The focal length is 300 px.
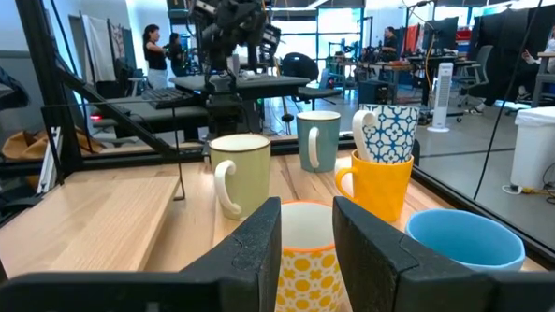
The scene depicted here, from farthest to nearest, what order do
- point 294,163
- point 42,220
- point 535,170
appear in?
point 535,170
point 294,163
point 42,220

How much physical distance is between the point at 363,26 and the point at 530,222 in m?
3.831

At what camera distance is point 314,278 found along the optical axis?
9.45 inches

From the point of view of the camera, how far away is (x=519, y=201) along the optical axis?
96.15 inches

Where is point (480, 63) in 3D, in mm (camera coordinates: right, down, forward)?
(2893, -1326, 4224)

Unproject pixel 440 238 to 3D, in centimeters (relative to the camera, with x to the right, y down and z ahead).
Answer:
(16.5, 8.4, 30.2)

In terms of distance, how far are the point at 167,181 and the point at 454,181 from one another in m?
2.912

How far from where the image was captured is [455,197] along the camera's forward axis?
498mm

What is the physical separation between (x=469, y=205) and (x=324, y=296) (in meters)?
0.342

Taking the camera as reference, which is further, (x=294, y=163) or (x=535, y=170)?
(x=535, y=170)

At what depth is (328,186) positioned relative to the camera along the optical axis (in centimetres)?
57.3

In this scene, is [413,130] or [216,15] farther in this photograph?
[216,15]

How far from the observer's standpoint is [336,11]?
4814mm

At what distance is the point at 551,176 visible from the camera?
257.1 centimetres

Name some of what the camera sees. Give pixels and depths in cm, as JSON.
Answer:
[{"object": "orange-yellow mug", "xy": [382, 184], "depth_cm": 44.1}, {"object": "yellow-patterned mug", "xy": [307, 267], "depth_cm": 23.5}]

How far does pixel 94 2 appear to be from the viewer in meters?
4.316

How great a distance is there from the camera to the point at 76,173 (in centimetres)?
69.6

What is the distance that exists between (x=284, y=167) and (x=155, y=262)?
14.10 inches
